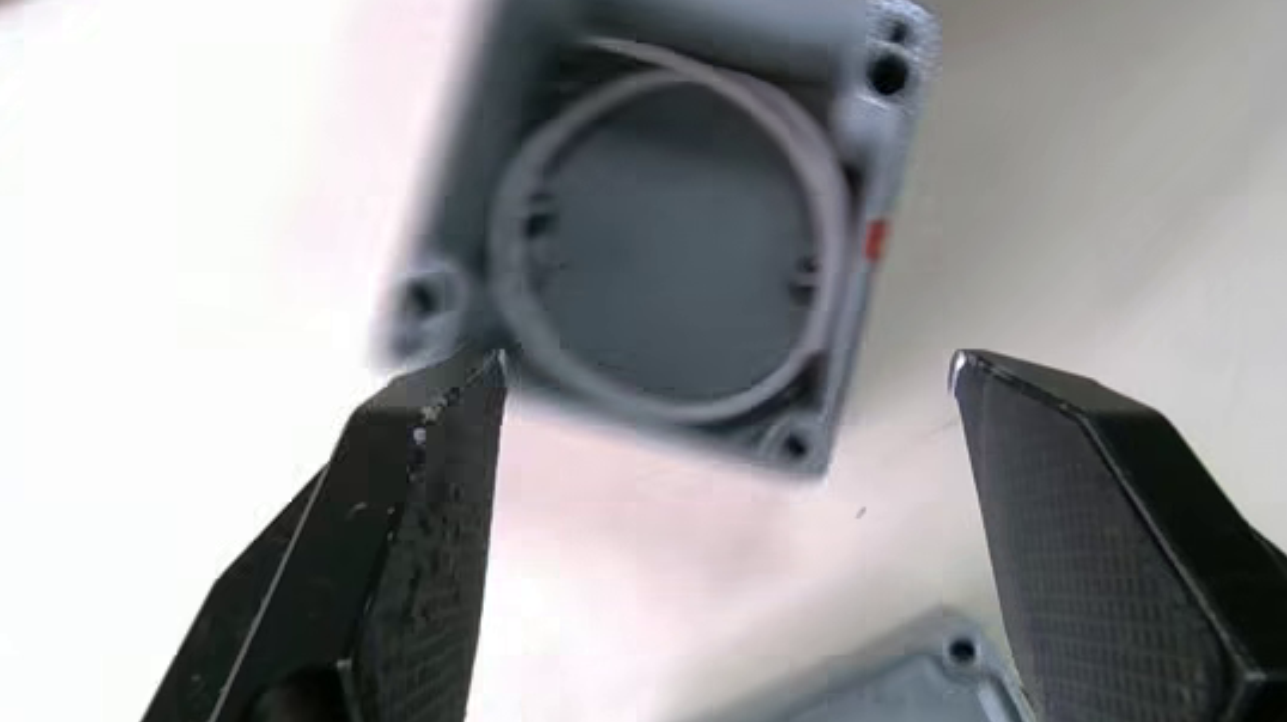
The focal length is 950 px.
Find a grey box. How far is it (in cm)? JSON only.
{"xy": [666, 82], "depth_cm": 15.9}
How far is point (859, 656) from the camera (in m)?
0.17
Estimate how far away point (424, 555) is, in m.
0.07
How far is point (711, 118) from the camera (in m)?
0.16
